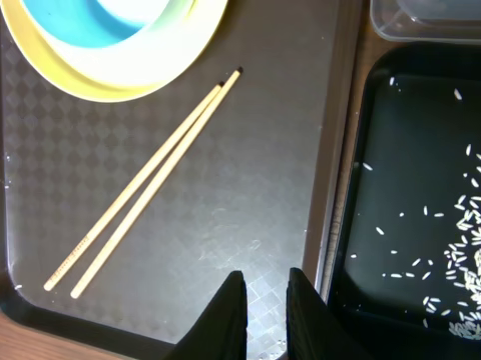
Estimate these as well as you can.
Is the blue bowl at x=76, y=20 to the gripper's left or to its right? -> left
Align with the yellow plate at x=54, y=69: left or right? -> left
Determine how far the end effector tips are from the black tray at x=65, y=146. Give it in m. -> 0.247
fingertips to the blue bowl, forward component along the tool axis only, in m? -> 0.177
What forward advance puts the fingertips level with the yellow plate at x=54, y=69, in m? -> 0.189
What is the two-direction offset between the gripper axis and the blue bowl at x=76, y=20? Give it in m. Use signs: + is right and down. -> -0.129, -0.078
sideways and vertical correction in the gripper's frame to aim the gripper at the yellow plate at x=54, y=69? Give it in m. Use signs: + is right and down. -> -0.160, -0.045
